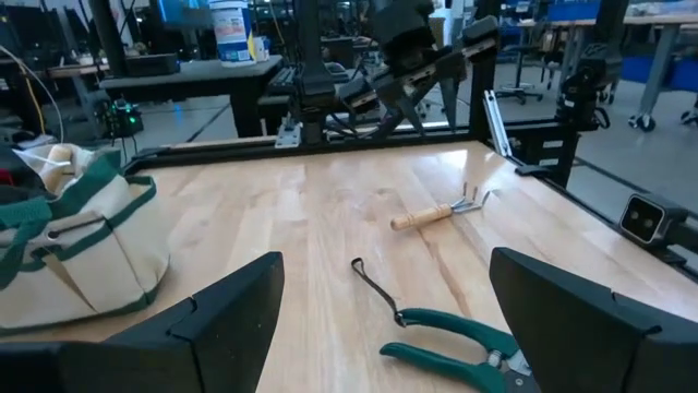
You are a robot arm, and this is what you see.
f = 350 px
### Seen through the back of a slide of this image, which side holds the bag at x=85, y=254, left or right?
right

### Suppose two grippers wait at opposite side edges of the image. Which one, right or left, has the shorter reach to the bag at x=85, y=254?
left

